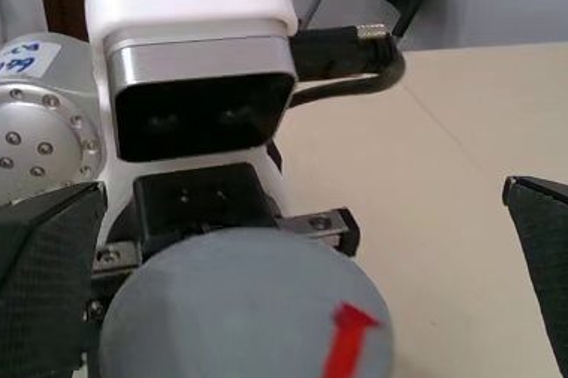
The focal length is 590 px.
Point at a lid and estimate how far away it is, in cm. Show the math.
Location: (239, 335)
Opposite edges: (100, 357), (390, 357)
Size in the image = 390 - 100 = 290 px
Actual size: about 4.3 cm
Depth = focal length * actual size / size in the image = 590 * 4.3 / 290 = 8.7 cm
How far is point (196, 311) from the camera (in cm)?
8.7
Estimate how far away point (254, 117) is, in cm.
14.4
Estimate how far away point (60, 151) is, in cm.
22.5
